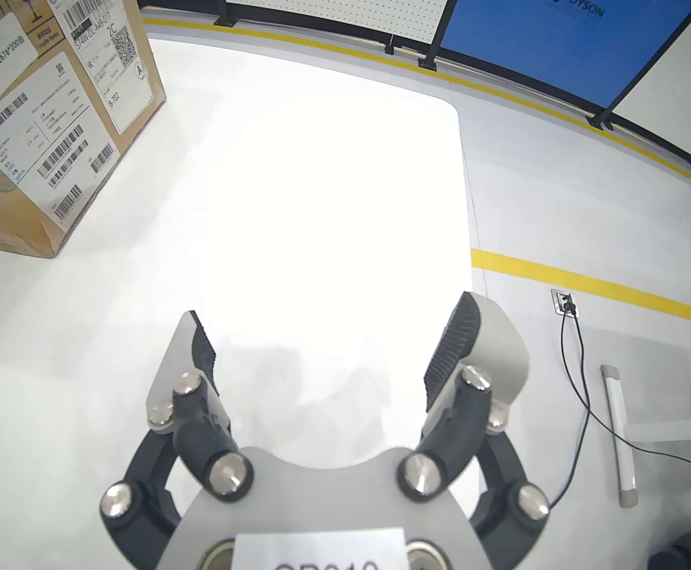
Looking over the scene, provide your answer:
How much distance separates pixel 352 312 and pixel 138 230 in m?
0.204

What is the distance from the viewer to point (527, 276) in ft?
3.548

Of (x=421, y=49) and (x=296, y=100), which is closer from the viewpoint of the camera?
(x=296, y=100)

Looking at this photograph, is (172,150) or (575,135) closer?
(172,150)

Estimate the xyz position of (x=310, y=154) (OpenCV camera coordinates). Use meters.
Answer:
(-0.031, -0.146, 0.293)

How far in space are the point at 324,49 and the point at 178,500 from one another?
240.1 cm

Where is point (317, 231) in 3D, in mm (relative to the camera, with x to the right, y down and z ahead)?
(-19, -48, 250)

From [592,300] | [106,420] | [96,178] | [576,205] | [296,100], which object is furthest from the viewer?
[576,205]

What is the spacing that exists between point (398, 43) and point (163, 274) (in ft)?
7.871

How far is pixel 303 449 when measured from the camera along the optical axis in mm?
176

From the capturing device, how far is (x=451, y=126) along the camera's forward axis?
0.356 meters

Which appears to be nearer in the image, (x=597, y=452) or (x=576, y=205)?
(x=597, y=452)

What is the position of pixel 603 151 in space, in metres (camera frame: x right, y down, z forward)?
(1.949, -0.968, 1.716)

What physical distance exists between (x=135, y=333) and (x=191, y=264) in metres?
0.066

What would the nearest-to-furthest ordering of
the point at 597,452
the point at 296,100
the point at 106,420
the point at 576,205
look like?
the point at 106,420, the point at 296,100, the point at 597,452, the point at 576,205

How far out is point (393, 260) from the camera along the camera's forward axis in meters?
0.247

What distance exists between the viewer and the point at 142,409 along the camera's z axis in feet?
0.568

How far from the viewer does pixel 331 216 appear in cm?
25.9

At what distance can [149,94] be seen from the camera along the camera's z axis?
270 mm

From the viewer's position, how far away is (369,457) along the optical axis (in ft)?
0.587

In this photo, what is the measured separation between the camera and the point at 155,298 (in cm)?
20.5

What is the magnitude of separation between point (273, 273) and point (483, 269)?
1.064 m

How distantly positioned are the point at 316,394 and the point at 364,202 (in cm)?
19.0
